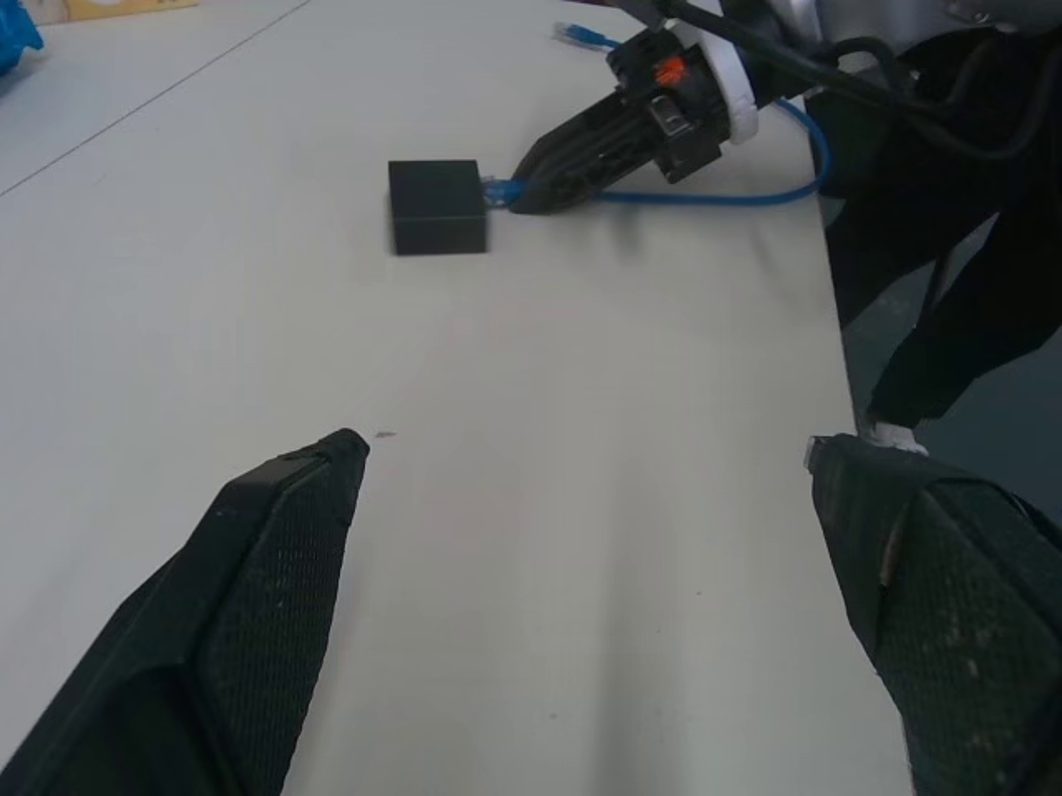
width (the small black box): 4.0 cm.
